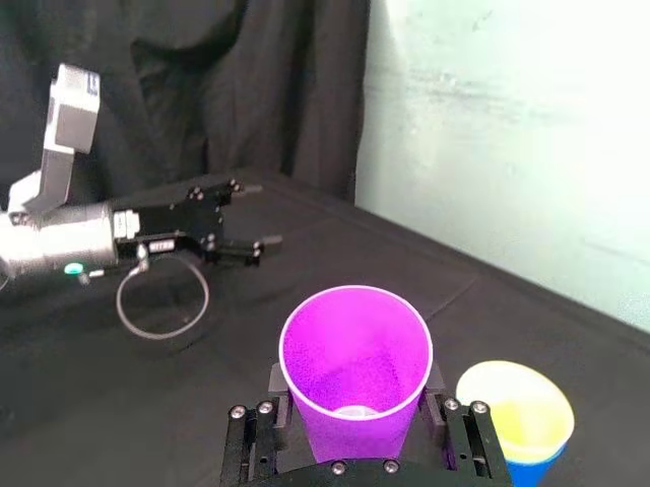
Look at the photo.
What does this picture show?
It shows a robot gripper around a purple cup on a dark surface, with a yellow and blue cup beside it and another robot arm on the left.
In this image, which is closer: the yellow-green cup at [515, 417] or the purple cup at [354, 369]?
purple cup
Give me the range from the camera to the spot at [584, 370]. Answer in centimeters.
37.7
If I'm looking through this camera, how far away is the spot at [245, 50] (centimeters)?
77.9
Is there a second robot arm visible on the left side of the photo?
Yes, there is.
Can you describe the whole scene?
A black gripper in the foreground is around a bright purple cup, and a second cup with a yellow inside and blue outside sits to its right. On the left, another robot arm with a black gripper and a looped cable reaches over the dark surface. Behind them are a dark cloth and a pale, whitish-green panel.
